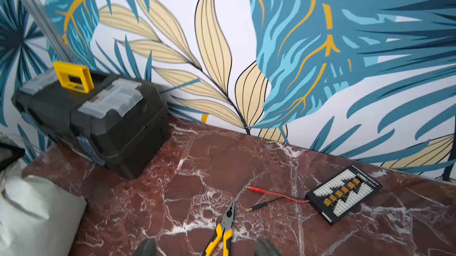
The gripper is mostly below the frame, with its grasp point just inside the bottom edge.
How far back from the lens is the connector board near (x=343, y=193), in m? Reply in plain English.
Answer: The picture puts the connector board near (x=343, y=193) at a depth of 0.381 metres.
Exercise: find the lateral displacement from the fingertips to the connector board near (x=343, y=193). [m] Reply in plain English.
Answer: Laterally, the connector board near (x=343, y=193) lies away from the gripper tips by 0.288 metres to the right.
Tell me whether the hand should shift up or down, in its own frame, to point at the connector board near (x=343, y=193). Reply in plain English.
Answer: In the tool frame, pointing straight at the connector board near (x=343, y=193) requires the gripper to move down.
